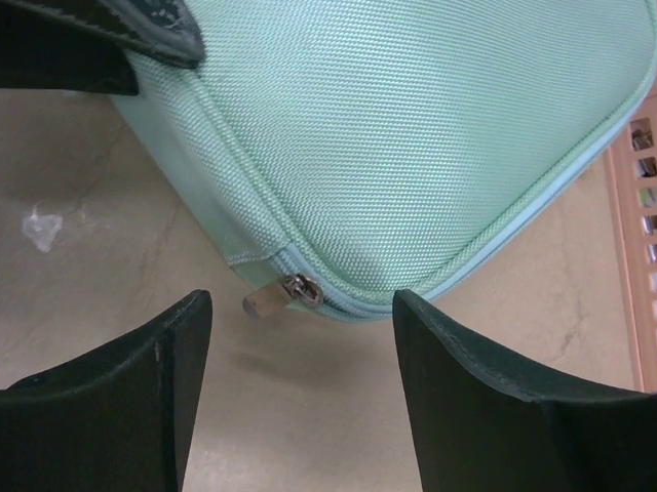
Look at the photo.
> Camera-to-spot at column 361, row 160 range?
I'd estimate 0.161 meters.
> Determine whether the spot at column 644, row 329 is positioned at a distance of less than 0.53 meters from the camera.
Yes
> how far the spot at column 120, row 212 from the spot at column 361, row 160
About 0.124 meters.
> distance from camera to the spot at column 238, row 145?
Approximately 0.145 meters.
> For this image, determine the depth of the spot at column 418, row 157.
Around 0.169 meters.
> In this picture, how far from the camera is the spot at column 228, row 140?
0.143 meters from the camera.
